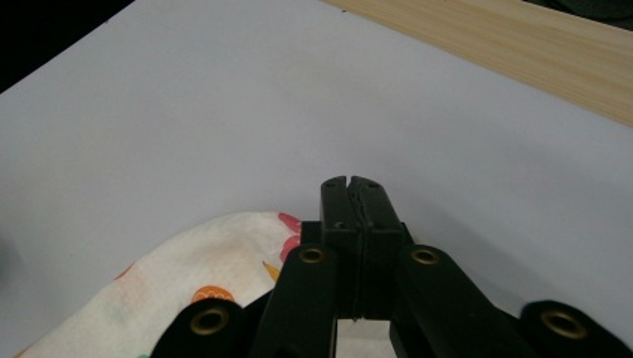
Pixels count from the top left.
* **the point at (x=142, y=117) distance from lens:** 239 mm
* **est. distance the point at (x=73, y=172) to the point at (x=403, y=252):** 243 mm
* **depth reading for the point at (x=73, y=172):** 226 mm
* **3D dist the point at (x=344, y=120) to the point at (x=397, y=114):** 32 mm
* **the point at (x=203, y=51) depth (from camera):** 263 mm
* **closer to camera (the point at (x=403, y=252) vs the point at (x=397, y=114)):** The point at (x=403, y=252)
* **the point at (x=344, y=120) depth (from camera):** 201 mm
